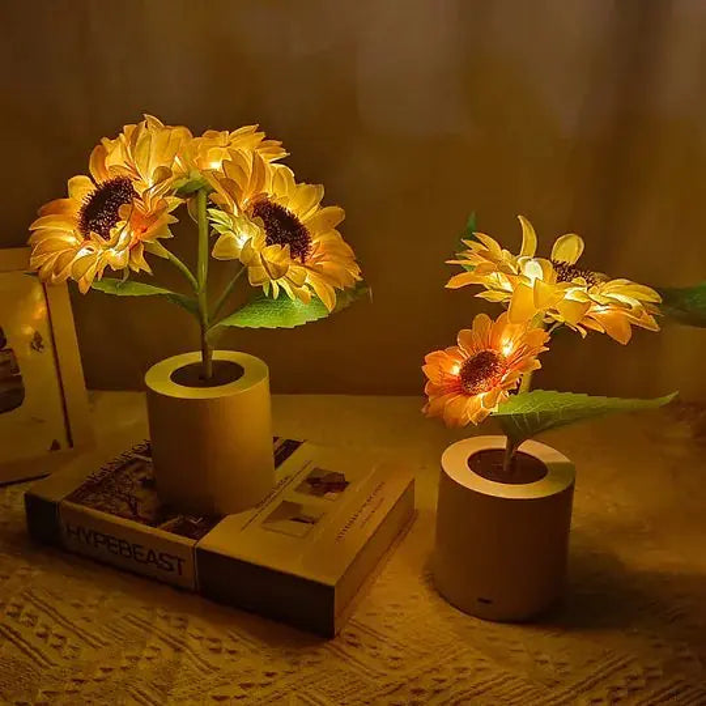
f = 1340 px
Operator: What gripper opening do I need for the green stem at x=203, y=283?
Robot: 6 mm or so.
Operator: Determine the physical width of the small sunflower lamp at x=497, y=385.
Robot: Around 137 mm, I'd say.
Operator: What would a ruler say the yellow sunflower at x=556, y=286 is, lengthwise?
Robot: It's 117 mm long.
Operator: Does the width of the beige cylindrical pot at x=502, y=534 exceed 180 mm? Write 1 for yes and 0 for no.
Robot: 0
Operator: How long does the small sunflower lamp at x=497, y=385 measure from end to end?
Robot: Around 219 mm, longest side.
